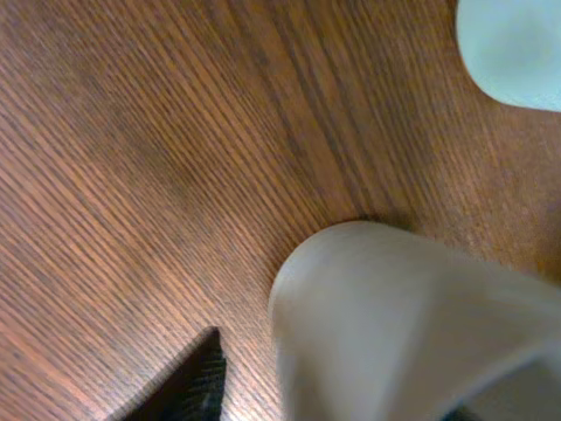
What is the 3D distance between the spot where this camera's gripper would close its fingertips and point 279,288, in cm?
2.8

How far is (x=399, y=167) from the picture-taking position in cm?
13.4

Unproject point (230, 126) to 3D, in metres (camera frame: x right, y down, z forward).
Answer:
(-0.015, -0.026, 0.118)

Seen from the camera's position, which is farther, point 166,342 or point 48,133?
point 166,342

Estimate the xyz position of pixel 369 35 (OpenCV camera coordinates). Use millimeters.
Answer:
(29, -57, 122)

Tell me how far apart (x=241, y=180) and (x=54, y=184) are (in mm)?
53

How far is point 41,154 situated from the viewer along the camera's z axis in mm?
107

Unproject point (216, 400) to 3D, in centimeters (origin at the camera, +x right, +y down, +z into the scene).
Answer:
(-1.4, 4.3, 8.6)

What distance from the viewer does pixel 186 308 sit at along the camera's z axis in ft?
0.413

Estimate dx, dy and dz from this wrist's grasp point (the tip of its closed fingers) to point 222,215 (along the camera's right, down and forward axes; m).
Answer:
(-0.021, -0.032, 0.027)

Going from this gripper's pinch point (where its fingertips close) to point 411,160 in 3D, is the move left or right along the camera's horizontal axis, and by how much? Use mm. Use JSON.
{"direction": "right", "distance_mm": 44}

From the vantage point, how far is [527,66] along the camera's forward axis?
103mm

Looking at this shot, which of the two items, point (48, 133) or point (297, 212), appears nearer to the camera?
point (48, 133)

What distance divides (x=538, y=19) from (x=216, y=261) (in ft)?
0.368

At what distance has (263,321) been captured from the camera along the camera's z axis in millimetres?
133

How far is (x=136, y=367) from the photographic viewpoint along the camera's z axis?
126 mm

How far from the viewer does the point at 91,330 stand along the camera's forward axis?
120 mm

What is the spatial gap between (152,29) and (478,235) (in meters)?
0.137

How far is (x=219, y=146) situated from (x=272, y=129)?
0.018 metres

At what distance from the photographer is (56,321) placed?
4.61 inches

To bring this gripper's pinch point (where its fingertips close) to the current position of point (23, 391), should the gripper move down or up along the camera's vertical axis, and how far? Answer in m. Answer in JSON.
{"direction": "down", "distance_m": 0.022}

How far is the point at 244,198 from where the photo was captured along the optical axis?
0.404 feet

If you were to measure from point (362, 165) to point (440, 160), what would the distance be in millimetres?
31

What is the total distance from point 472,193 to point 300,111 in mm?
76
